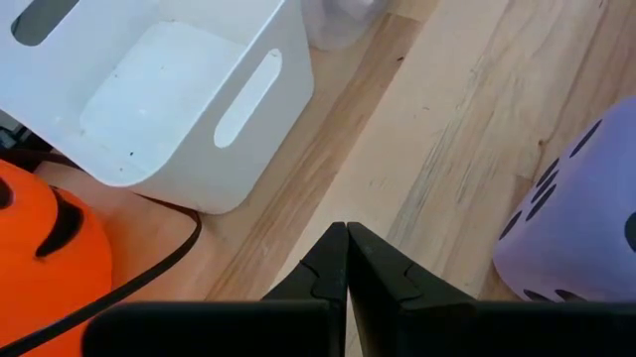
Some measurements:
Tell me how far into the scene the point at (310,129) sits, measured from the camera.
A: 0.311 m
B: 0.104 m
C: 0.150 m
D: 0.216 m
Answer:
D
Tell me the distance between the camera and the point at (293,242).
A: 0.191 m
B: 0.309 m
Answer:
A
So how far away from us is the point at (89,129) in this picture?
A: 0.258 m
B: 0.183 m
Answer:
A
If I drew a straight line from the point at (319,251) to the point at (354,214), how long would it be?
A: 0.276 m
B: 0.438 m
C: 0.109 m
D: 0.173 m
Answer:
C
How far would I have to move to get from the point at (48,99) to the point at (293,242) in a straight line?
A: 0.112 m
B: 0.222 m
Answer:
B
